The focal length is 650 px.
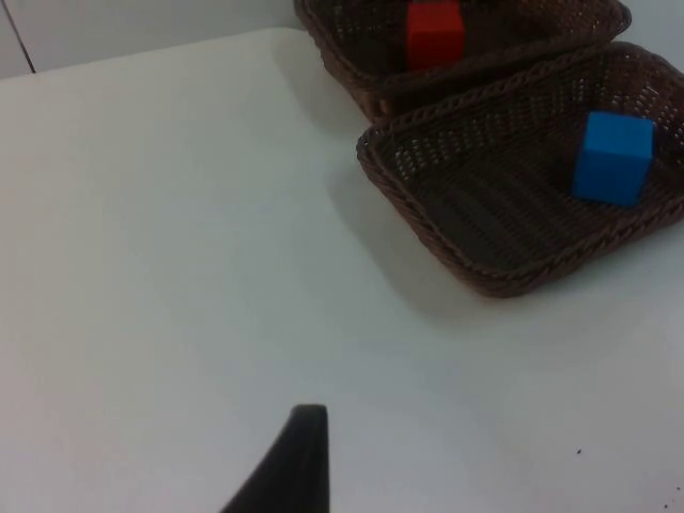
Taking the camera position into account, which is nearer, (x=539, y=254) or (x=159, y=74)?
(x=539, y=254)

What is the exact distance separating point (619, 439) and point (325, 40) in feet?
1.35

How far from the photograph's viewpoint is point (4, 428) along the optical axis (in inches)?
17.10

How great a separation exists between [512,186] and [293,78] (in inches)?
10.62

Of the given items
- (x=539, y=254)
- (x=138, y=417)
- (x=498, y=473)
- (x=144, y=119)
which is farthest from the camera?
(x=144, y=119)

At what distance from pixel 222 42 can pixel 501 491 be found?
56.1cm

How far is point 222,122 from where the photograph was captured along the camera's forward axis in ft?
2.10

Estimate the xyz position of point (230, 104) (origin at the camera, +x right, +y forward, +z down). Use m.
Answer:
(-0.116, 0.661, -0.166)

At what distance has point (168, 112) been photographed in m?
0.65

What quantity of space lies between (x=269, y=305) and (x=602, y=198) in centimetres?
28.1

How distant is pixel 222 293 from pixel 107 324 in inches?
3.39

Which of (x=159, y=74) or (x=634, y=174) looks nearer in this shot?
(x=634, y=174)

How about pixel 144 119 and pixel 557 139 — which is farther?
pixel 144 119

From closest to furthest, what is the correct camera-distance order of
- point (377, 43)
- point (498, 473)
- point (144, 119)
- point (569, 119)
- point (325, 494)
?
point (325, 494), point (498, 473), point (569, 119), point (144, 119), point (377, 43)

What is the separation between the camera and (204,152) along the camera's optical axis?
2.011 ft

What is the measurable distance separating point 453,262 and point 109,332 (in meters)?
0.25

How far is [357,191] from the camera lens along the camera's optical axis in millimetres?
575

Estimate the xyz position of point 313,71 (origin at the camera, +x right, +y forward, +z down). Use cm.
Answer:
(-3.4, 69.6, -20.9)

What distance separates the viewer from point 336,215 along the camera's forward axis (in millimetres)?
557

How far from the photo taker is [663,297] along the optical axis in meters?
0.49

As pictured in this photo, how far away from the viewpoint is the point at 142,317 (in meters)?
0.49

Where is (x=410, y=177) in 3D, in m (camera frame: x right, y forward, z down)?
(0.055, 0.554, -0.077)

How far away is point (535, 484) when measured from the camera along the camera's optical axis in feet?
1.32
